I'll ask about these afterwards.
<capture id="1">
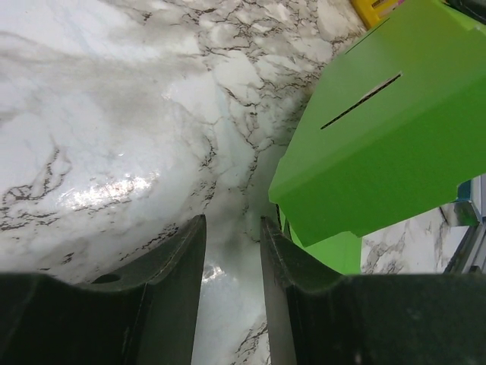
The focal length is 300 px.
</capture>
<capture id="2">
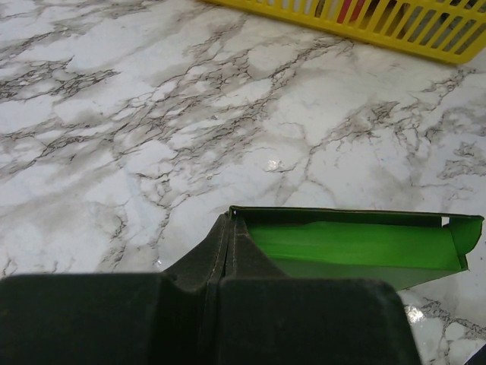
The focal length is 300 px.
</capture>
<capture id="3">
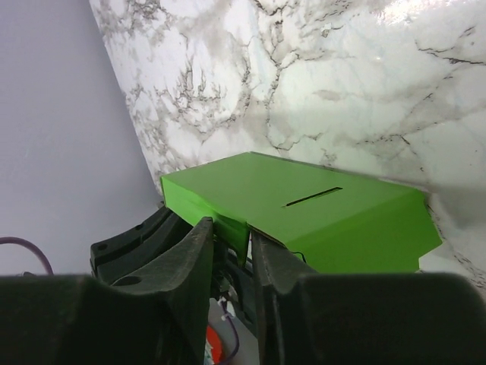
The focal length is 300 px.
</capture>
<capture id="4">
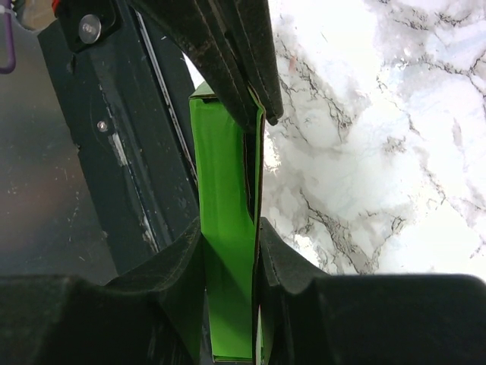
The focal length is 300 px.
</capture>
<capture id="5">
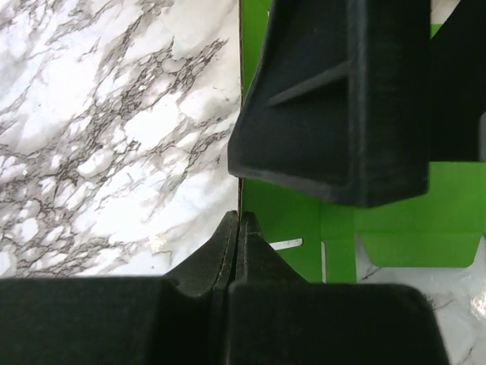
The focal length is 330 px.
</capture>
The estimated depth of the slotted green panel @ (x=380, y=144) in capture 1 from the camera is 9.9 cm.
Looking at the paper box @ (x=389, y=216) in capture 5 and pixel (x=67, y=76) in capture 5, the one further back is pixel (x=67, y=76) in capture 5.
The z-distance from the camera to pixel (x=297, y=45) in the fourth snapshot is 24.7 cm.
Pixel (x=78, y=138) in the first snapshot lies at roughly 12.6 cm from the camera.
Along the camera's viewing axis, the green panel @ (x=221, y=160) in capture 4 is 10.4 cm out.
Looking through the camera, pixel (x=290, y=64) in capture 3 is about 18.3 cm away.
